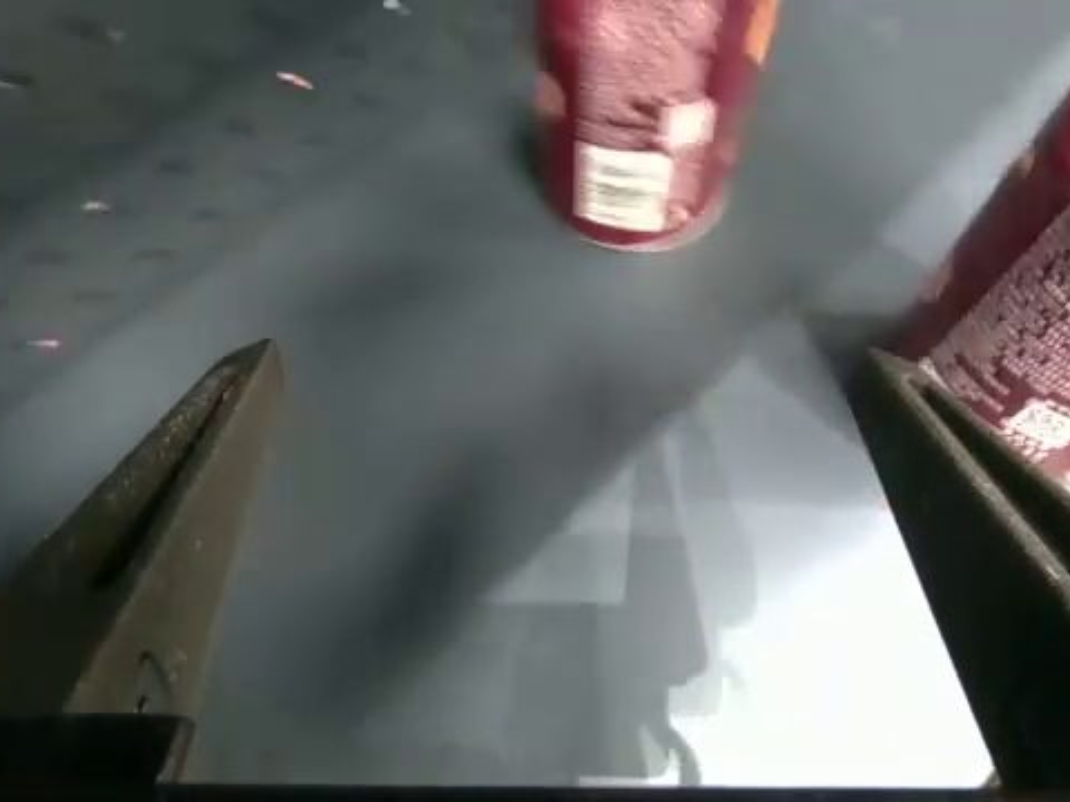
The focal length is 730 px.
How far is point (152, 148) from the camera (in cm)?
23.2
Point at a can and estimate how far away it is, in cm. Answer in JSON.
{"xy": [649, 63], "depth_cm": 19.2}
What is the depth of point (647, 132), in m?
0.212
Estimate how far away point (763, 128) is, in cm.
28.1
